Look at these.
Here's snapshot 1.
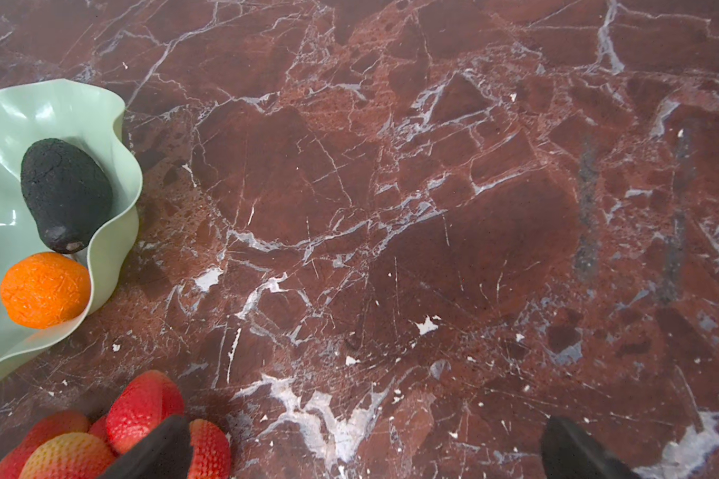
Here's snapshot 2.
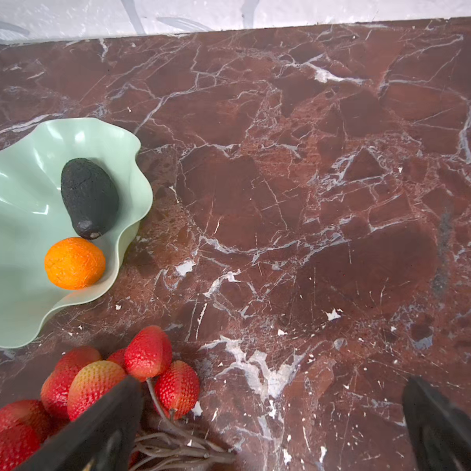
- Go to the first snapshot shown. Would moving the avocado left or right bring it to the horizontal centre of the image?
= right
